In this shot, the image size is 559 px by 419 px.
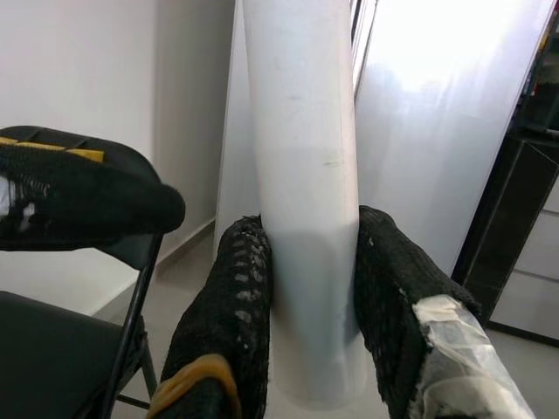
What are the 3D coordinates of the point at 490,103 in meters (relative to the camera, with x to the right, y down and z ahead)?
(0.574, -0.288, 0.967)

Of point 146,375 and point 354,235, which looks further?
point 146,375

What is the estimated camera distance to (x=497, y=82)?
0.95 meters

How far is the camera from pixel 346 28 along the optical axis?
78mm

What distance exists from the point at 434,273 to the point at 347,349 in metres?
0.04

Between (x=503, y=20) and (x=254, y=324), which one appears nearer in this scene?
(x=254, y=324)

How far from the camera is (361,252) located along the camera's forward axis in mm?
83

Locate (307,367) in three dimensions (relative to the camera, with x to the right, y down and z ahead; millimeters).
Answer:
(7, 40, 89)

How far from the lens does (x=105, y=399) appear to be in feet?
1.75

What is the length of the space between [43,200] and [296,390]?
0.09 m

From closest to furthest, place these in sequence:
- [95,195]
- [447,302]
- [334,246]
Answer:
[447,302]
[334,246]
[95,195]

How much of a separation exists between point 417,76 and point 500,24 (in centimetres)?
22.9

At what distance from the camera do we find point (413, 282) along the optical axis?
0.202 feet

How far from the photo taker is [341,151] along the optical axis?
0.08 metres

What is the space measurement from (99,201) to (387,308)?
9.2 centimetres

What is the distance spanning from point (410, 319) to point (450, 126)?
1077mm

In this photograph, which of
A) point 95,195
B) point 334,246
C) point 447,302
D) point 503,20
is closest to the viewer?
point 447,302

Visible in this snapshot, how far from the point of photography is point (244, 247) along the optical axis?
0.08 metres

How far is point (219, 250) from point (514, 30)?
113.6cm

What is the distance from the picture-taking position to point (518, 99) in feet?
3.15

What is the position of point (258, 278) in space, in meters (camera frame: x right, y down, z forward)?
(-0.005, 0.014, 0.071)

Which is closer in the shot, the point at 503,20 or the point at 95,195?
the point at 95,195

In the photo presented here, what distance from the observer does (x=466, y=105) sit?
97.8 cm
